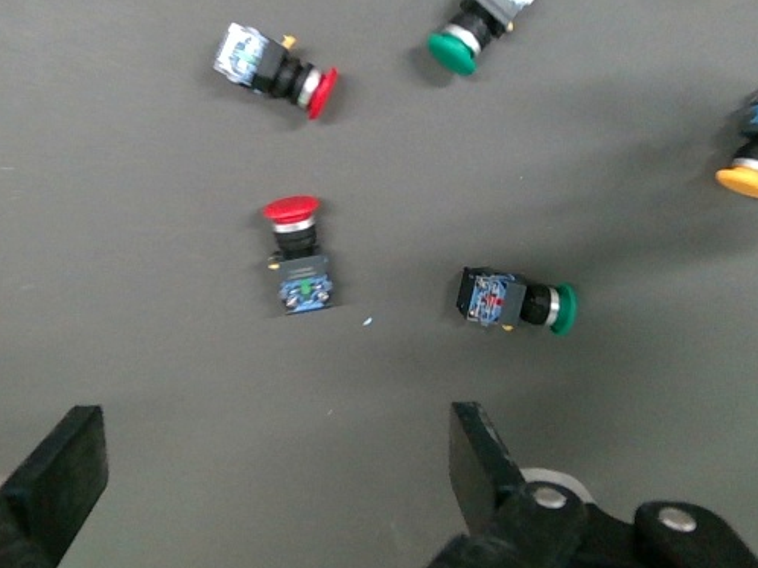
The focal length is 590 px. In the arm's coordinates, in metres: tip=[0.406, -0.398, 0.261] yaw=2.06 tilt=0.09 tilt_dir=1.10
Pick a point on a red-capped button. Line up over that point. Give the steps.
Red-capped button: pixel (283, 212)
Spot straight below the gripper: (284, 252)
Offset right in the image ≈ 0.000 m
Offset up in the image ≈ 0.028 m
Image right, in the arm's axes = (cos(yaw), sin(yaw)) = (cos(2.06), sin(2.06)) = (-0.470, 0.883)
Image up, in the arm's axes = (-sin(yaw), cos(yaw)) = (-0.883, -0.470)
Move = offset right × image right + offset up × image up = 0.000 × (-0.470, 0.883) + 0.028 × (-0.883, -0.470) = (-0.025, -0.013) m
Goal = tip + move = (0.406, -0.398) + (-0.025, -0.013) = (0.381, -0.411) m
Length of the move = √((-0.025)² + (-0.013)²) = 0.028 m
Lined up before moving (within 0.02 m)? 0.028 ≥ 0.02, so no
